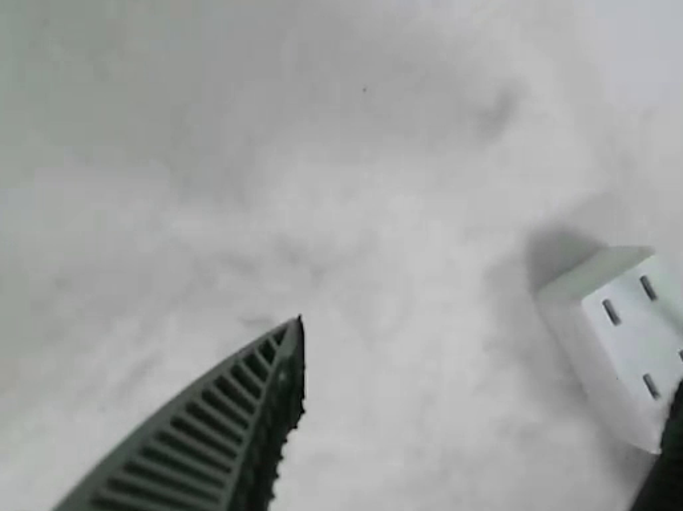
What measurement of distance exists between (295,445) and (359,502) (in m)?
0.03

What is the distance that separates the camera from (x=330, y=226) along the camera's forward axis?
0.16m

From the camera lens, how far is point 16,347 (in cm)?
14.7

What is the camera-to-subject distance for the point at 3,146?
0.14 meters

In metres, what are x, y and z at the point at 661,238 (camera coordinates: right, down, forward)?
(0.092, -0.005, 0.174)

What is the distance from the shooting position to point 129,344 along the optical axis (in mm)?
152

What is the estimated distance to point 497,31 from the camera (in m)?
0.16

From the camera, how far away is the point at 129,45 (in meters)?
0.14

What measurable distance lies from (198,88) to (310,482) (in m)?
0.11

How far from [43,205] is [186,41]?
5.2 centimetres

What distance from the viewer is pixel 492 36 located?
0.16m

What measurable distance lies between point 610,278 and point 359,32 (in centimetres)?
9.0

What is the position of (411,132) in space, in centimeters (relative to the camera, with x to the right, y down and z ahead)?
(1.8, -3.2, 15.6)

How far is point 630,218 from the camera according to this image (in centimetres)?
17.1

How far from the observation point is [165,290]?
0.15 meters

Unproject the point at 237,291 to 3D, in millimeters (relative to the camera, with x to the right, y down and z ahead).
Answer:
(-27, 9, 154)

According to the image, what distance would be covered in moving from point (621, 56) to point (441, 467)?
12.4cm

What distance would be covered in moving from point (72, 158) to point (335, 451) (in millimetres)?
102
